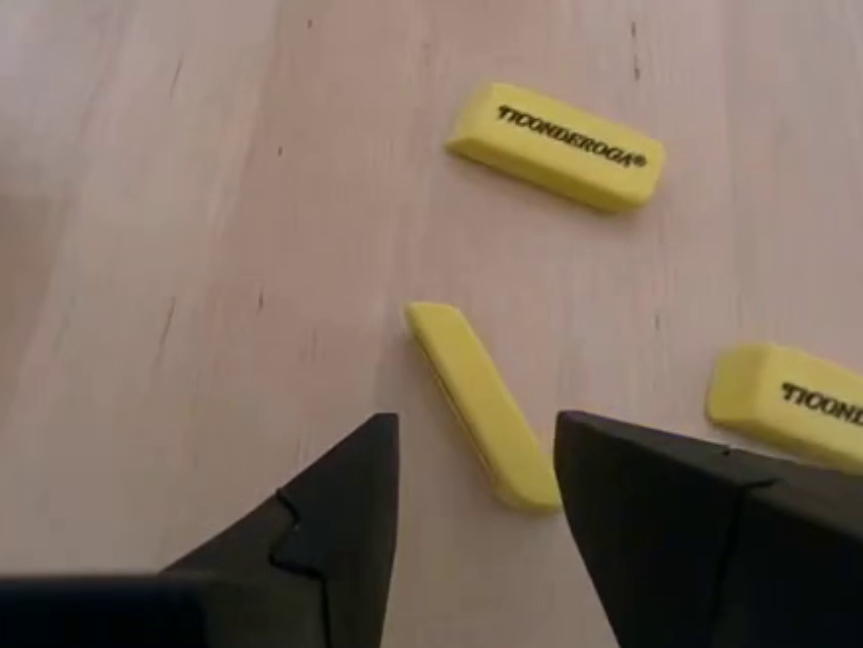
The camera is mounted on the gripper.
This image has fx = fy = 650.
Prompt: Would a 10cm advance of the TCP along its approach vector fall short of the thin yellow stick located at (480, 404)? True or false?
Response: False.

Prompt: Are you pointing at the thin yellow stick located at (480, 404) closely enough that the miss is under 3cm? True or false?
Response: True.

